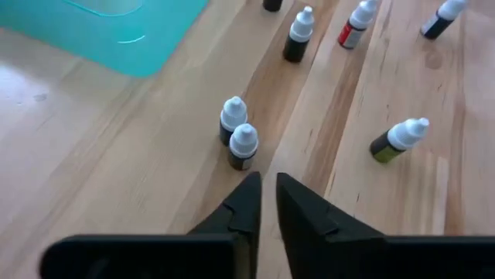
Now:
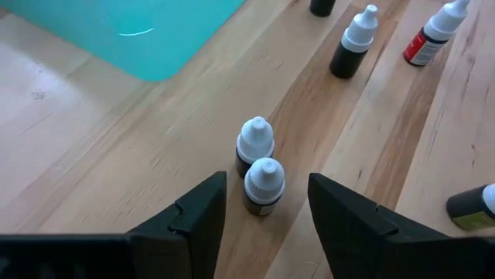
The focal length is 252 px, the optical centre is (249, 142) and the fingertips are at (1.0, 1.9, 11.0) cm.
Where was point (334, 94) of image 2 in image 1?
[288, 75]
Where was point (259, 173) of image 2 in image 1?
[240, 134]
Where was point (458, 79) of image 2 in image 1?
[377, 56]
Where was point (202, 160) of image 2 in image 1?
[192, 136]
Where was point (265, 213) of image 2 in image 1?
[246, 167]
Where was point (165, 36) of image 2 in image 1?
[152, 40]
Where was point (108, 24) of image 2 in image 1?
[108, 35]
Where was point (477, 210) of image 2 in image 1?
[385, 146]
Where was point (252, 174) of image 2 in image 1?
[235, 135]
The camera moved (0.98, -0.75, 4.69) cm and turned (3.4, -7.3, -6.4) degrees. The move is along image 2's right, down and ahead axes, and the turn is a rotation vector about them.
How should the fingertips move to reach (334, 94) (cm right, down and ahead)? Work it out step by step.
Same point in image 1: (288, 75)
Lens distortion: small
Corrected for the turn = (288, 75) rotated by (-3.4, 7.3, 6.4) degrees = (328, 96)
Shift in x = 328 − 334 = -6 px, too small to triangulate
Estimated depth ≈ 17.4 cm
Right of the camera = (x − centre x) × depth / focal length = (334 − 249) × 17.4 / 252 = 5.9 cm
Down from the camera = (y − centre y) × depth / focal length = (94 − 142) × 17.4 / 252 = -3.3 cm
From the fingertips = (right, down, depth) − fingertips = (5.9, -3.3, 17.4) − (1.0, 1.9, 11.0) = (4.9, -5.2, 6.4) cm
Between the fingers? no
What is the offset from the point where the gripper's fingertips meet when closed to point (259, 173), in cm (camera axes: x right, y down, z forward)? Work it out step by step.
Same point in image 1: (240, 134)
Lens distortion: small
Corrected for the turn = (240, 134) rotated by (-3.4, 7.3, 6.4) degrees = (272, 150)
Shift in y = 150 − 173 = -23 px
Pixels from centre = 150 − 142 = 8 px
Depth = (focal length × move down − pixels from centre × move ahead) / shift = (252 × (-0.75) − 8 × 4.69) / (-23) = (-189 − 37.52) / (-23) = -226.52 / (-23) = 9.8 cm
Right of the camera = (x − centre x) × depth / focal length = (259 − 249) × 9.8 / 252 = 0.4 cm
Down from the camera = (y − centre y) × depth / focal length = (173 − 142) × 9.8 / 252 = 1.2 cm
From the fingertips = (right, down, depth) − fingertips = (0.4, 1.2, 9.8) − (1.0, 1.9, 11.0) = (-0.6, -0.7, -1.2) cm
Between the fingers? maybe
